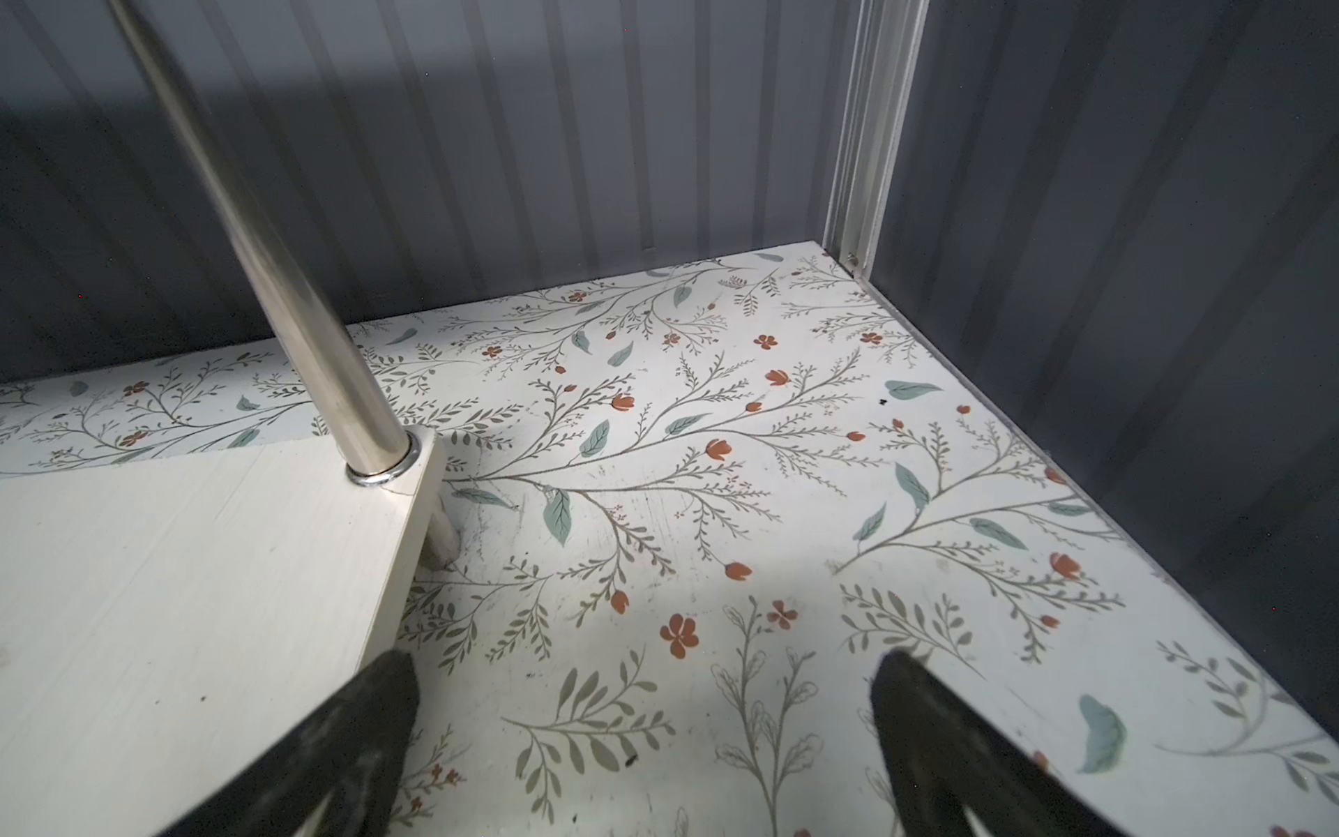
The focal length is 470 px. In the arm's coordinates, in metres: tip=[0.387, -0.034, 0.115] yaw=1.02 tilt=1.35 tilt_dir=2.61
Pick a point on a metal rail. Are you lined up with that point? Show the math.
Metal rail: at (351, 402)
Going straight down, the gripper lands at: (664, 817)
Error right in the image ≈ -0.109 m
Error up in the image ≈ 0.099 m
Image right, in the arm's axes = (cos(yaw), sin(yaw)) = (cos(1.02), sin(1.02)) = (0.523, 0.852)
Image up, in the arm's axes = (-sin(yaw), cos(yaw)) = (-0.852, 0.523)
Move = error right · image right + error up · image up = -0.109 · (0.523, 0.852) + 0.099 · (-0.852, 0.523) = (-0.141, -0.041) m
Target = tip + move = (0.387, -0.034) + (-0.141, -0.041) = (0.246, -0.075) m
Distance to move = √((-0.141)² + (-0.041)²) = 0.147 m
Lined up (within 0.02 m)? 0.147 ≥ 0.02, so no
